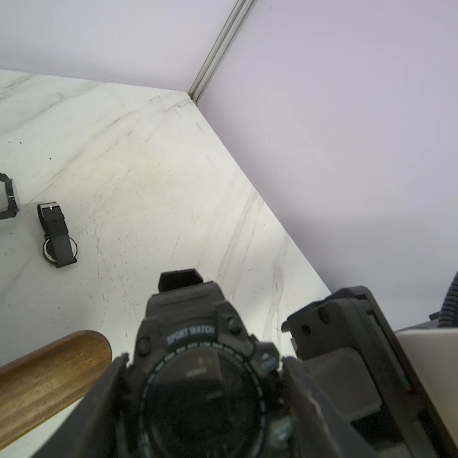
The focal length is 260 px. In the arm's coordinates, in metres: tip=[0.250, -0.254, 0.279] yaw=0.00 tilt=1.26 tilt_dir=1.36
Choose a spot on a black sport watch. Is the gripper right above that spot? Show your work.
Black sport watch: pixel (195, 381)
Spot straight below the gripper: (207, 371)
Offset right in the picture ≈ -0.011 m
Offset up in the picture ≈ -0.006 m
Picture right, in the arm's axes = (cos(yaw), sin(yaw)) = (cos(0.00), sin(0.00)) = (1.000, 0.000)
Picture up, in the arm's axes = (-sin(yaw), cos(yaw)) = (0.000, 1.000)
Move = offset right × picture right + offset up × picture up = -0.011 × (1.000, 0.000) + (-0.006) × (0.000, 1.000) = (-0.011, -0.006) m
Target = tip + move = (0.250, -0.254) + (-0.011, -0.006) = (0.239, -0.260) m
Distance to move = √((-0.011)² + (-0.006)²) = 0.013 m
Lined up (within 0.02 m)? 0.013 < 0.02, so yes
